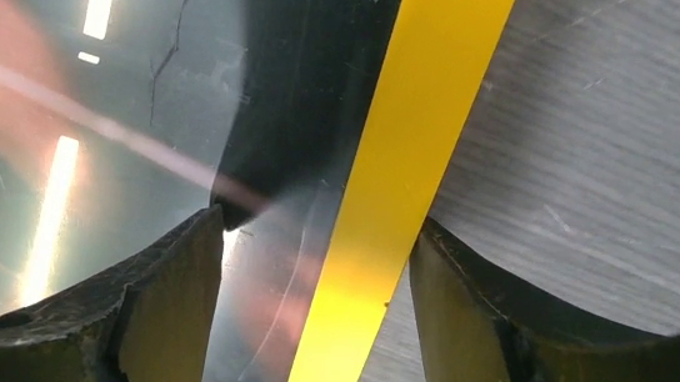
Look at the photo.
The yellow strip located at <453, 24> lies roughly 6.9 cm from the fingertips.
